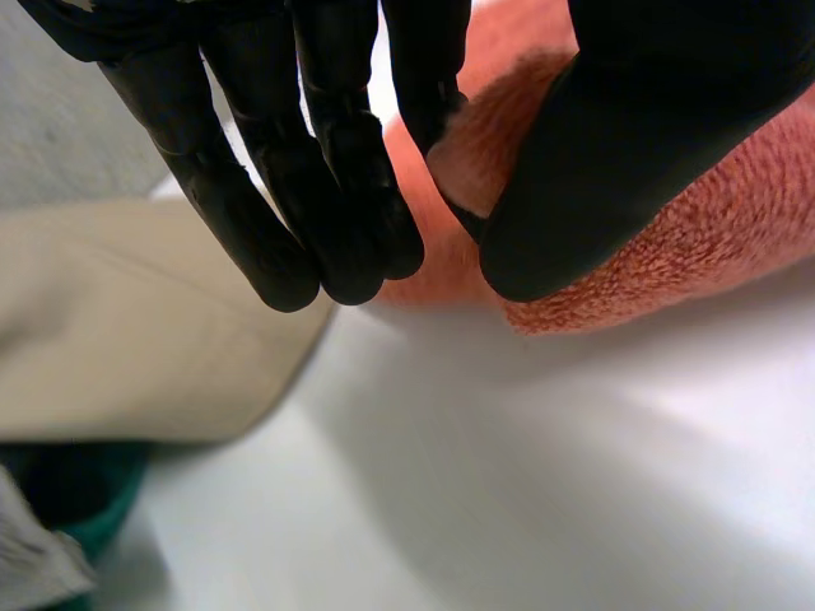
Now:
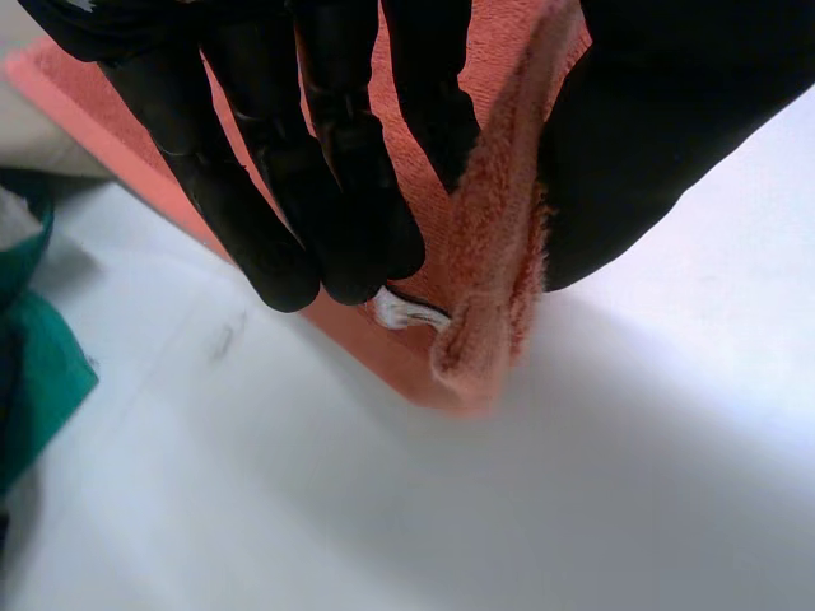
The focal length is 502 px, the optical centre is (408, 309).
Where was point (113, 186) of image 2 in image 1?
[204, 469]
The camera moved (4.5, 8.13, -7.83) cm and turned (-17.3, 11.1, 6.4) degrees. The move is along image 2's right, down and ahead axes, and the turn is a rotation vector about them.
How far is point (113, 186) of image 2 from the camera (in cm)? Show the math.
Match in image 1: (204, 469)
Lens distortion: small
With the camera's turn undone = (204, 469) rotated by (17.3, -11.1, -6.4) degrees = (108, 348)
Disparity in y = 348 - 186 = 162 px
Pixels from centre = 348 - 309 = 39 px
Depth = (focal length * move down - pixels from centre * move ahead) / disparity = (502 * 8.13 - 39 * (-7.83)) / 162 = (4081.26 - (-305.37)) / 162 = 4386.63 / 162 = 27.1 cm
